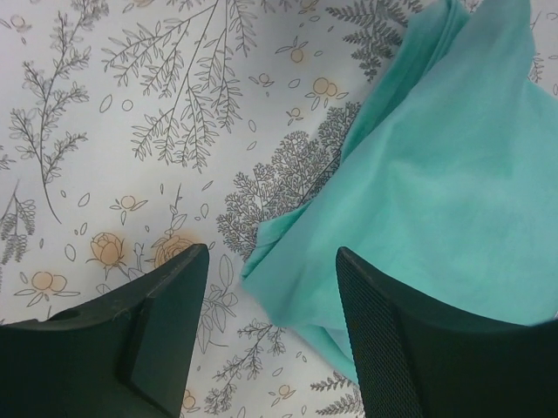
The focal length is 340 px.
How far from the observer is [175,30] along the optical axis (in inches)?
7.74

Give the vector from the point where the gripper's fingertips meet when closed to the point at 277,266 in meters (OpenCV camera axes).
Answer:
(0.004, 0.012, 0.041)

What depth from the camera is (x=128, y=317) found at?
0.074 m

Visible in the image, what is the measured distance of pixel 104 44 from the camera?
18.8 centimetres

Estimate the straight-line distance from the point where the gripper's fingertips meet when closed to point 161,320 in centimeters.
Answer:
6.5

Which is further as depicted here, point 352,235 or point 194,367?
point 194,367

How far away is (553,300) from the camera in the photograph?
233 mm

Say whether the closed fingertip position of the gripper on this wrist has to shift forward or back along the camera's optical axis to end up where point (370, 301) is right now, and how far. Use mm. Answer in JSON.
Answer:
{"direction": "back", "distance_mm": 53}

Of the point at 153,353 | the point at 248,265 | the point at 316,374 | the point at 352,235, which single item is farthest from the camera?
the point at 316,374

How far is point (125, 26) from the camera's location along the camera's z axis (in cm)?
19.0

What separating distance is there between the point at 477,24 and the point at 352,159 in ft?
0.363

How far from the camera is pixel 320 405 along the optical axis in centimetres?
23.6

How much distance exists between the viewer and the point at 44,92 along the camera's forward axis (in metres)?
0.183

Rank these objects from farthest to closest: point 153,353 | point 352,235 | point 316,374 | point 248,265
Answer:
point 316,374 > point 248,265 > point 352,235 > point 153,353

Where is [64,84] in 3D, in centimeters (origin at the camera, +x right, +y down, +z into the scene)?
(-11.4, -7.0, 18.5)

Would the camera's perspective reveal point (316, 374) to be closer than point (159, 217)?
No

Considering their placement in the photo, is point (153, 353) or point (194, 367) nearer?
point (153, 353)

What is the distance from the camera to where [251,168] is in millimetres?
213

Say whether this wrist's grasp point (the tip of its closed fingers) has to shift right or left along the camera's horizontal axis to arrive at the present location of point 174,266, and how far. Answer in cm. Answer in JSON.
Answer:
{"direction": "left", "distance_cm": 3.1}

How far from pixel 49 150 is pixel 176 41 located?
0.094 metres

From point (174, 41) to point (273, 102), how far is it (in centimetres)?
6.7

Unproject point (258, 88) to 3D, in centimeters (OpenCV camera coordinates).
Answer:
(-0.8, -7.6, 21.0)

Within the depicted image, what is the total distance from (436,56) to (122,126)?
0.201m

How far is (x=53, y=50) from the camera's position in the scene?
0.183 metres

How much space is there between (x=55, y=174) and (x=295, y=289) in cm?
14.6

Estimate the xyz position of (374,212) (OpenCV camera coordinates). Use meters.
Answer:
(0.058, 0.000, 0.195)

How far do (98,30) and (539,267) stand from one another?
0.315 meters
